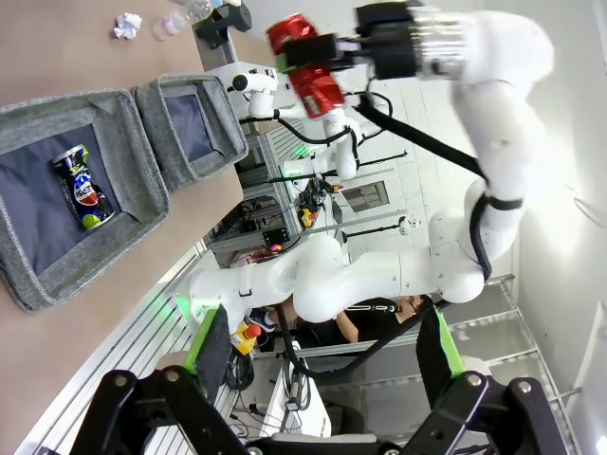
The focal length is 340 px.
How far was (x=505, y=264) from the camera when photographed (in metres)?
3.40

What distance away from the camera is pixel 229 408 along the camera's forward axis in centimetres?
90.3

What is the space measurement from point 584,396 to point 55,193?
305.3cm

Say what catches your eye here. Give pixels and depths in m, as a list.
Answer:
- dark blue-and-yellow can (80, 187): 0.383 m
- dented red drink can (321, 93): 0.362 m

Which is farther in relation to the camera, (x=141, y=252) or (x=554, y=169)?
(x=554, y=169)

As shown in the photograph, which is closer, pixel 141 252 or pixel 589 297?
pixel 141 252

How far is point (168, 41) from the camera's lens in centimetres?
69.5

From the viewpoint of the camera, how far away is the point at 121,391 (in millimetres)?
82

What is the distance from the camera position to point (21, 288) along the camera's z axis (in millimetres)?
279

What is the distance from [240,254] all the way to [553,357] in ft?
9.25

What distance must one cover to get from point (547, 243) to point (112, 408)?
314.4cm

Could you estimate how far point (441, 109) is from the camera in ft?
9.68

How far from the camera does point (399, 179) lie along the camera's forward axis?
3225 millimetres

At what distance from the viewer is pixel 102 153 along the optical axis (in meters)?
0.47

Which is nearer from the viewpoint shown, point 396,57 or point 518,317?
point 396,57

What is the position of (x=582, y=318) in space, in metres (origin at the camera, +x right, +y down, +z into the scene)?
(2.011, 0.634, 1.880)

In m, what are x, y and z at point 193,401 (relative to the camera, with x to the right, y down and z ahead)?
(-0.031, 0.046, 0.083)

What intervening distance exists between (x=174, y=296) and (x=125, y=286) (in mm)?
323
